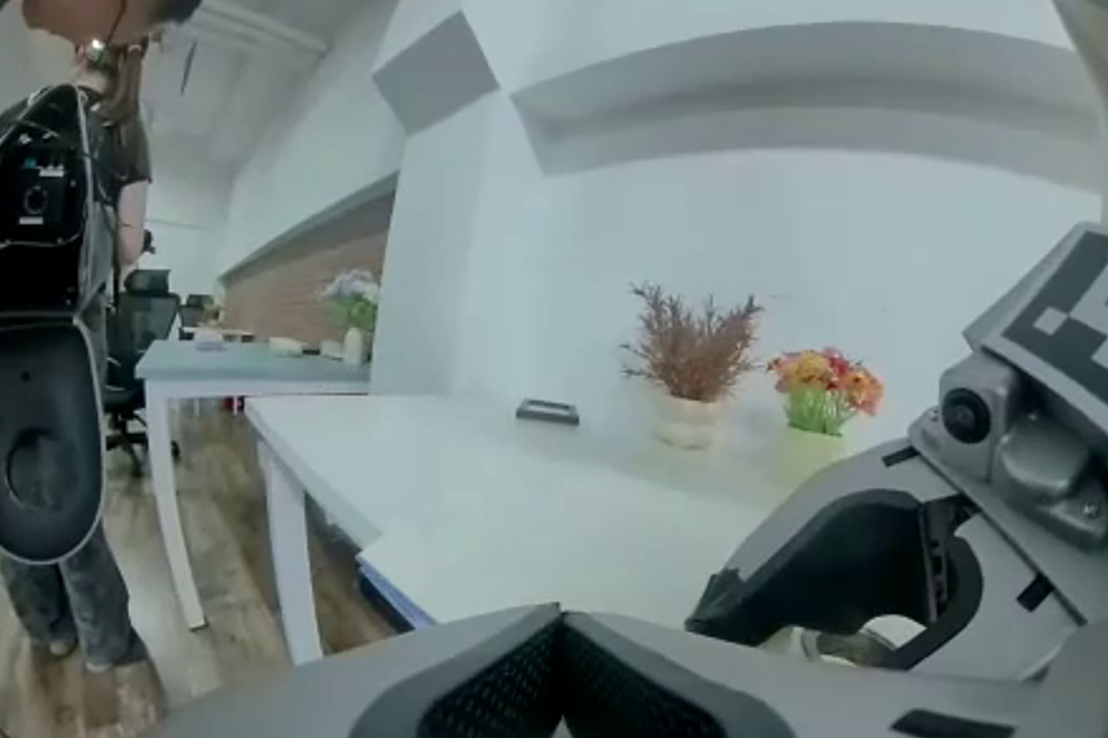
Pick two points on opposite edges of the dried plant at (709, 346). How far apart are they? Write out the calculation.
Real size ≈ 19.2 cm
Edges: (638, 334), (749, 354)
Size in the image = sqrt((749 - 638)^2 + (354 - 334)^2) = 113 px
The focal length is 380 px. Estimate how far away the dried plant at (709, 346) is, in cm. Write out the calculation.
Distance from the camera = focal length * real size / size in the image = 380 * 19.2 / 113 = 64.6 cm
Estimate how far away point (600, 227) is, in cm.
78.5
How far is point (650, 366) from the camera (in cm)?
63.0
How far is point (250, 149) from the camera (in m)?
2.908
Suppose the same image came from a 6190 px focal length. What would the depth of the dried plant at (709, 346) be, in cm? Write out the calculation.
Distance from the camera = focal length * real size / size in the image = 6190 * 19.2 / 113 = 1051.8 cm
